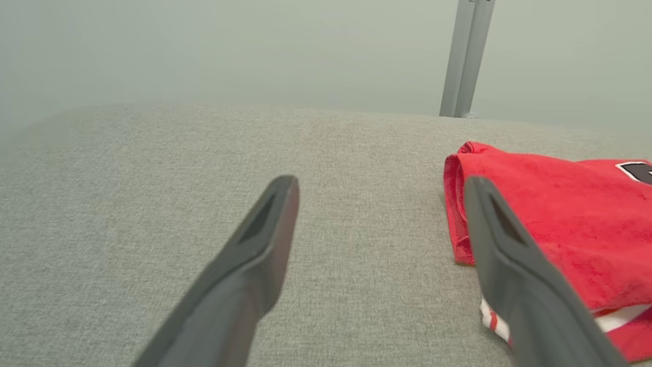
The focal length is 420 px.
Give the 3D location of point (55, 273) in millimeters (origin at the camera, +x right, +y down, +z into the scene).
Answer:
(-169, 56, 279)

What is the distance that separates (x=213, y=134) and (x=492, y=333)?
1.061ft

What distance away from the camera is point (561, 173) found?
0.994 ft

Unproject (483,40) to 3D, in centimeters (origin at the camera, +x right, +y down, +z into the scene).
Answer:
(30.6, -27.8, 77.5)

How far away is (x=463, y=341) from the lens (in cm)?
23.6

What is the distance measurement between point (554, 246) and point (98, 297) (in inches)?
10.89

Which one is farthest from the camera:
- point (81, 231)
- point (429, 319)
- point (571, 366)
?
point (81, 231)

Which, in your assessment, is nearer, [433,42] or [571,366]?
[571,366]

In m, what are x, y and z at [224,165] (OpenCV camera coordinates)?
(-0.089, -0.017, 0.385)

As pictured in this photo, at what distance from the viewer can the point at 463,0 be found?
0.73 m

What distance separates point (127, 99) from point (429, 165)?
0.69 m

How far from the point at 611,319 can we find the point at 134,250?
0.30 metres

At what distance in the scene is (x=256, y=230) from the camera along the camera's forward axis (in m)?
0.09

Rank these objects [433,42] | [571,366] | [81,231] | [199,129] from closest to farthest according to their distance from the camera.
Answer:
[571,366], [81,231], [199,129], [433,42]

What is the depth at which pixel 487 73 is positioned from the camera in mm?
811

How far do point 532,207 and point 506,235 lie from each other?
223mm

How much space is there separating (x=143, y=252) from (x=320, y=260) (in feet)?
0.39

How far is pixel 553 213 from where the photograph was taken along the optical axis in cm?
27.7

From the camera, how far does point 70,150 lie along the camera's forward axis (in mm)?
415

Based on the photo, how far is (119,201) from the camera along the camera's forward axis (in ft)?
1.11

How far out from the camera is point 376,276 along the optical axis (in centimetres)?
27.3

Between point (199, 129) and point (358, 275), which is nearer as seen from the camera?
point (358, 275)

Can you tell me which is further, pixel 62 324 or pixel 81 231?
pixel 81 231
